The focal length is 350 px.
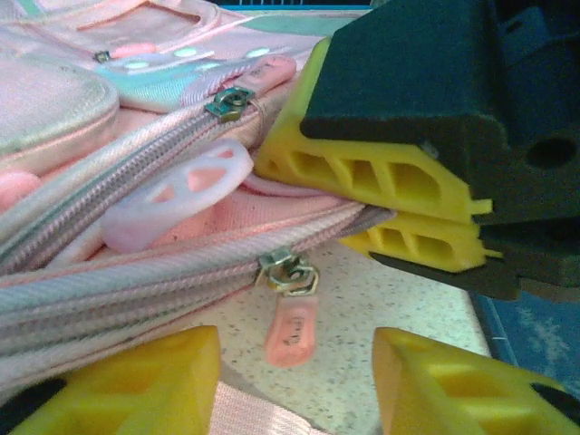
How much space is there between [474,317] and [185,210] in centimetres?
24.2

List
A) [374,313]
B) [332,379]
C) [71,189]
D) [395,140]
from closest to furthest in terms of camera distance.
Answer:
[395,140] < [71,189] < [332,379] < [374,313]

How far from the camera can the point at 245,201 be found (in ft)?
0.281

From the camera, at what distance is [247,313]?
0.703 ft

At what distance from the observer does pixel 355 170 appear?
0.246 ft

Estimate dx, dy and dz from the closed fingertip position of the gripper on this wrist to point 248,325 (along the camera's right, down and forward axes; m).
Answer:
(-0.026, 0.030, 0.116)

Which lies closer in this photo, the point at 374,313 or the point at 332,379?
the point at 332,379

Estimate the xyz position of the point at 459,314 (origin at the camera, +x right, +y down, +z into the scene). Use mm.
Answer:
(118, 68, 244)

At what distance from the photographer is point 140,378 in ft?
0.236

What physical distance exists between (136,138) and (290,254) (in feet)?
0.165

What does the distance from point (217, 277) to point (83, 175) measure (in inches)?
1.65

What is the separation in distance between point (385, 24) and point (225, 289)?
6.7 centimetres

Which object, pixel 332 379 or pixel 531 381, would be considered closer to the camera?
pixel 531 381

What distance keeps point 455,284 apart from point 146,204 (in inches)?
2.94

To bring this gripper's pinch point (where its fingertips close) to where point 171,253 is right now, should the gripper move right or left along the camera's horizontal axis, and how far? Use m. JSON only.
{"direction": "left", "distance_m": 0.024}

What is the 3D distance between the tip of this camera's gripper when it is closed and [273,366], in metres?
0.116

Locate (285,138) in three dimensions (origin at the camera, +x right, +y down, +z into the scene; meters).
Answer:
(-0.001, -0.017, 0.076)

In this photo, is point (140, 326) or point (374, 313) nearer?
point (140, 326)

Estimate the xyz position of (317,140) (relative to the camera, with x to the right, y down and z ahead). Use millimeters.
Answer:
(6, -15, 71)

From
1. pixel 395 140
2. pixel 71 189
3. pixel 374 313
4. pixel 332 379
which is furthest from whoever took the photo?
pixel 374 313

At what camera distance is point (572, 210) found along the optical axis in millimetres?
55

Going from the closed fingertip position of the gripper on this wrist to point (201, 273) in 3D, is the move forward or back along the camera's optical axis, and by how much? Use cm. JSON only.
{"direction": "back", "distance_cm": 2.4}

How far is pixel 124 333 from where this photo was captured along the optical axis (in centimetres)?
6.5

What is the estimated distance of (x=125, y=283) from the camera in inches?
2.51

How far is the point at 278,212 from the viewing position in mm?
81

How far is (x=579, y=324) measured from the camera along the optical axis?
0.791 feet

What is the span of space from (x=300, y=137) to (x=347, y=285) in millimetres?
184
